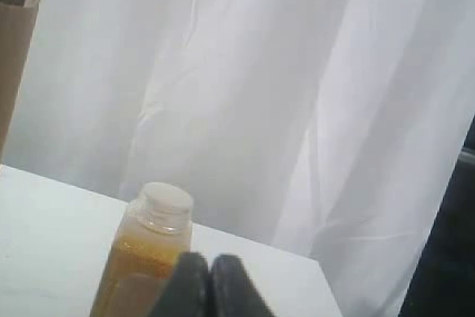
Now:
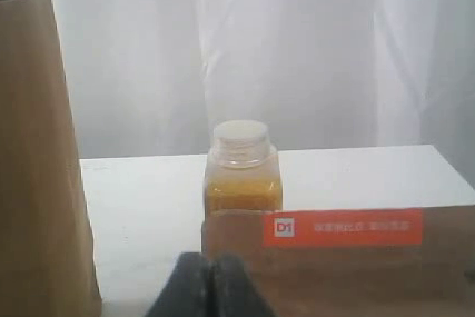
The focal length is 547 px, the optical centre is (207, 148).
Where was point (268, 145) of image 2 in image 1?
[188, 218]
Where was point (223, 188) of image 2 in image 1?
[133, 245]
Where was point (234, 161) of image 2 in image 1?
[152, 222]
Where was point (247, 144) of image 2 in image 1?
[171, 210]
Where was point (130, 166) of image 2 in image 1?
[34, 184]
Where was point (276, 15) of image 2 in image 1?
[224, 95]
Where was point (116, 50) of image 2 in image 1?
[63, 68]
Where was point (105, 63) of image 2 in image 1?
[47, 76]
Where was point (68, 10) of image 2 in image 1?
hidden
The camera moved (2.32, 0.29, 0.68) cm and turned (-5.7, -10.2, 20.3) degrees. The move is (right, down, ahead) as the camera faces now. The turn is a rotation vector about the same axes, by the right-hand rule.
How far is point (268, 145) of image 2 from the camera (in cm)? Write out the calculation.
Same point in image 1: (188, 218)
Lens distortion: small
With the camera's turn undone = (188, 218) rotated by (5.7, 10.2, -20.3) degrees = (300, 150)
Parallax in x = 300 − 268 = 32 px
Pixels from centre = 300 − 207 = 93 px
Depth = (focal length × move right − pixels from centre × move ahead) ÷ parallax = (547 × 2.32 − 93 × 0.68) ÷ 32 = (1269.04 − 63.24) ÷ 32 = 1205.8 ÷ 32 = 37.7 cm
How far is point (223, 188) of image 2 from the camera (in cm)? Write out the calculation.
Same point in image 1: (133, 245)
Lens distortion: small
With the camera's turn undone = (133, 245) rotated by (5.7, 10.2, -20.3) degrees = (257, 193)
Parallax in x = 257 − 223 = 34 px
Pixels from centre = 257 − 207 = 50 px
Depth = (focal length × move right − pixels from centre × move ahead) ÷ parallax = (547 × 2.32 − 50 × 0.68) ÷ 34 = (1269.04 − 34) ÷ 34 = 1235.04 ÷ 34 = 36.3 cm
